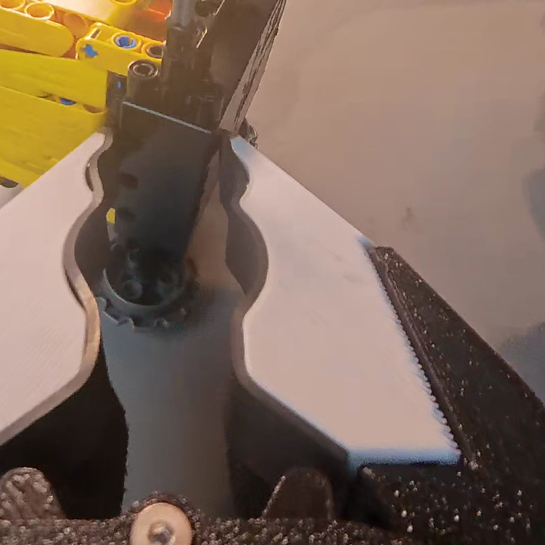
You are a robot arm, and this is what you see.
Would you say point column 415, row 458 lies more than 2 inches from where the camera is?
yes
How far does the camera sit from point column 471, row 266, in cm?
Somewhere near 23.9 centimeters.
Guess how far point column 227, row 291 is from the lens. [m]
It's roughly 0.210 meters from the lens.
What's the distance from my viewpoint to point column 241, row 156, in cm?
The depth is 12.1 centimeters.
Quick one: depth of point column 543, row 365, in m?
0.222 meters.
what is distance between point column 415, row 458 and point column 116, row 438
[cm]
Roughly 12.7 centimeters.
